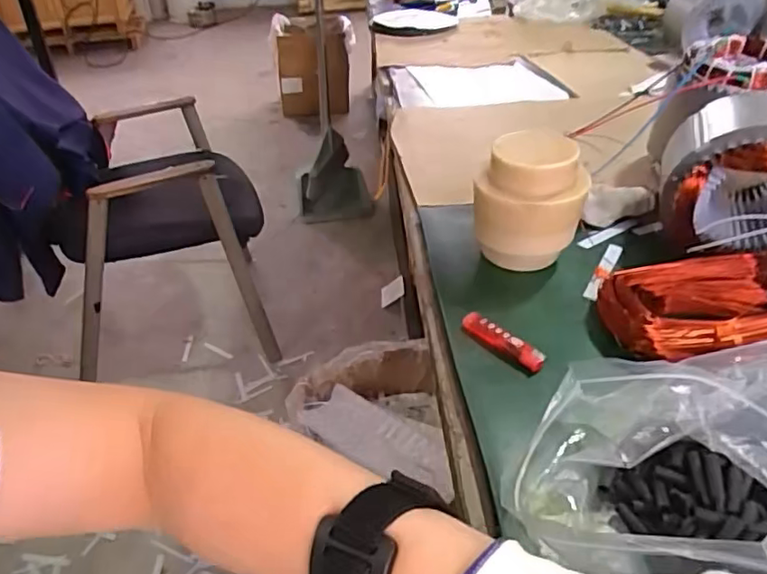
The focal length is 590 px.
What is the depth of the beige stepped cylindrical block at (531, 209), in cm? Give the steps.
Opposite edges: (531, 130), (531, 271)
Real size across the line of sight ≈ 15.1 cm
Apparent size = 271 - 130 = 141 px
Distance from the camera = focal length · real size / apparent size = 590 · 15.1 / 141 = 63.2 cm
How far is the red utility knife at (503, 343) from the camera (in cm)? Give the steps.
Opposite edges: (462, 319), (542, 367)
Real size across the line of sight ≈ 8.7 cm
Apparent size = √((542 - 462)² + (367 - 319)²) = 93 px
Distance from the camera = focal length · real size / apparent size = 590 · 8.7 / 93 = 55.2 cm
